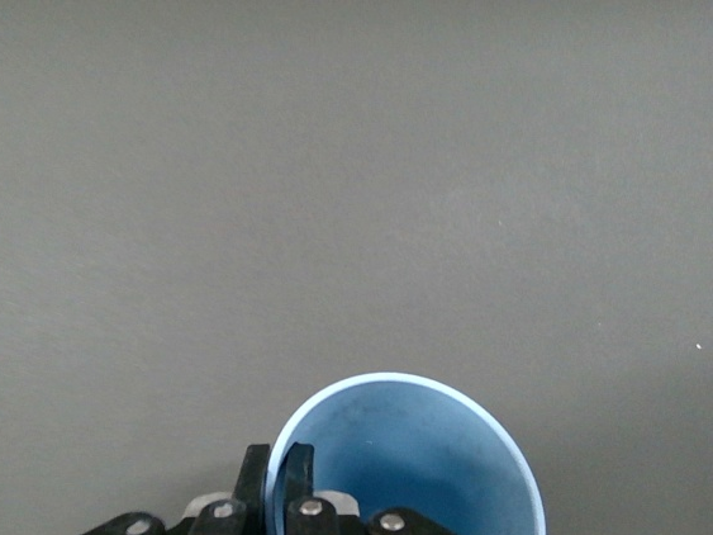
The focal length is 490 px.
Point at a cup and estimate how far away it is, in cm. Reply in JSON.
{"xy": [399, 440], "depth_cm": 18.0}
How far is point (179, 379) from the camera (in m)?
0.262
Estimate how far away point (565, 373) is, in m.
0.284
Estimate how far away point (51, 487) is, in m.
0.247
